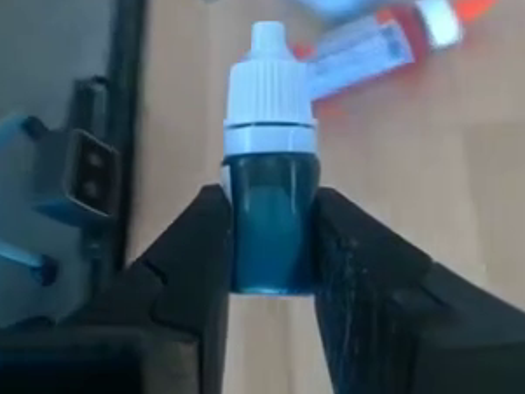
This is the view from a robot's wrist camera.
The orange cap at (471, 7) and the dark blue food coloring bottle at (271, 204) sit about 9.6 in from each other.
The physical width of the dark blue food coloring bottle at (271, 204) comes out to 0.7 in.
